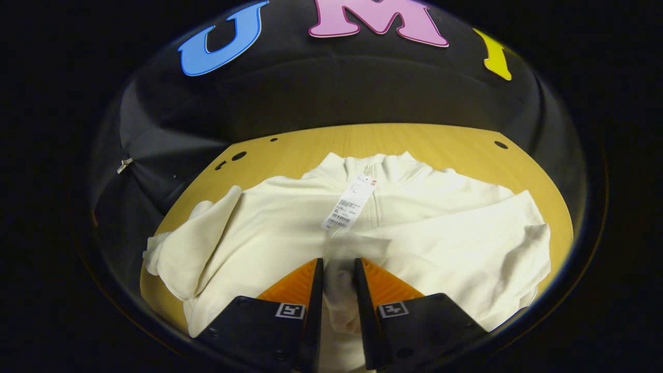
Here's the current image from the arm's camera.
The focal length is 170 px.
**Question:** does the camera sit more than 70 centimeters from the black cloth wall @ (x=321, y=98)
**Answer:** No.

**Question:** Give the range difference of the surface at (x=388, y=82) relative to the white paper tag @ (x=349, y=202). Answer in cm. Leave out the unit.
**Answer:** 11

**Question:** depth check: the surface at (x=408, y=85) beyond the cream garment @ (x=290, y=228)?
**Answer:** Yes.

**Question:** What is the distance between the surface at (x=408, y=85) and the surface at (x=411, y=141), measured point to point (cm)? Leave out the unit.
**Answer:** 19

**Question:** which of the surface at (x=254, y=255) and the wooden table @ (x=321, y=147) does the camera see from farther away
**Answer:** wooden table @ (x=321, y=147)

